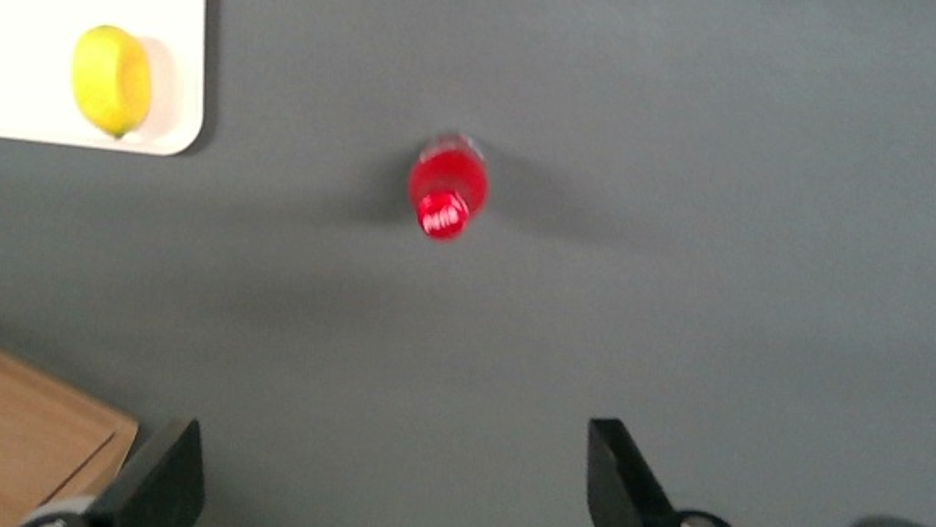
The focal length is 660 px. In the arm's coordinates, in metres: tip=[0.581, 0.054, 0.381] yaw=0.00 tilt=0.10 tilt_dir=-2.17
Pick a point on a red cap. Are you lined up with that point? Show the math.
Red cap: pixel (442, 212)
Where the gripper would land: (433, 225)
Gap right in the image: about 0.005 m
Gap up in the image: about 0.007 m
Image right, in the arm's axes = (cos(yaw), sin(yaw)) = (cos(0.00), sin(0.00)) = (1.000, 0.000)
Image up, in the arm's axes = (-sin(yaw), cos(yaw)) = (0.000, 1.000)
Move = gap right * image right + gap up * image up = 0.005 * (1.000, 0.000) + 0.007 * (0.000, 1.000) = (0.005, 0.007) m
New position = tip + move = (0.581, 0.054) + (0.005, 0.007) = (0.586, 0.061) m
Length of the move = sqrt(0.005^2 + 0.007^2) = 0.009 m
Lined up (within 0.02 m)? 0.009 < 0.02, so yes
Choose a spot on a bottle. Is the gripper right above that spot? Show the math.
Bottle: pixel (449, 179)
Where the gripper would land: (433, 225)
Gap right in the image: about 0.008 m
Gap up in the image: about 0.020 m
Image right, in the arm's axes = (cos(yaw), sin(yaw)) = (cos(0.00), sin(0.00)) = (1.000, 0.000)
Image up, in the arm's axes = (-sin(yaw), cos(yaw)) = (0.000, 1.000)
Move = gap right * image right + gap up * image up = 0.008 * (1.000, 0.000) + 0.020 * (0.000, 1.000) = (0.008, 0.020) m
New position = tip + move = (0.581, 0.054) + (0.008, 0.020) = (0.589, 0.074) m
Length of the move = sqrt(0.008^2 + 0.020^2) = 0.022 m
Lined up (within 0.02 m)? 0.022 >= 0.02, so no
